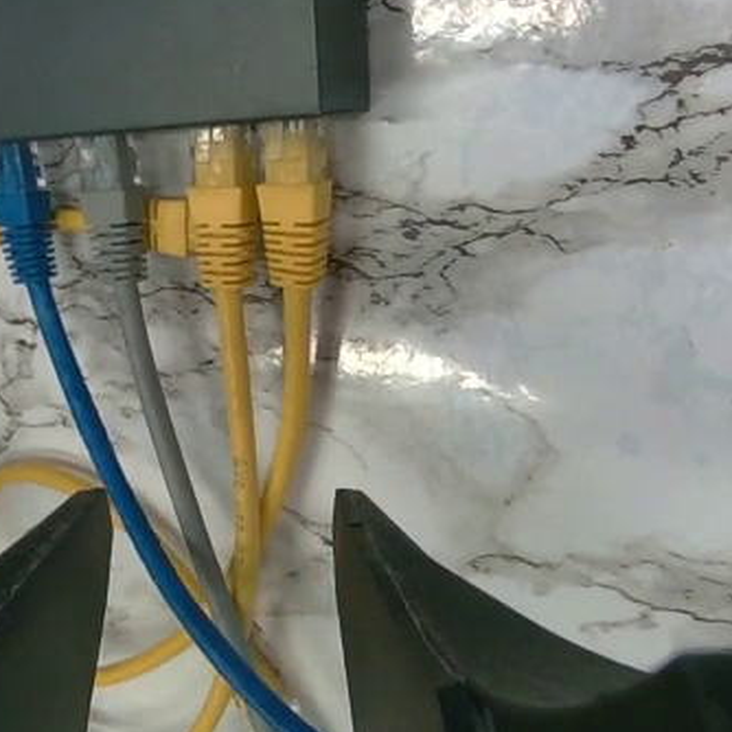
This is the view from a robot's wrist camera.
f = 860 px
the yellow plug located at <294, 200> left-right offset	right by 1.5 cm
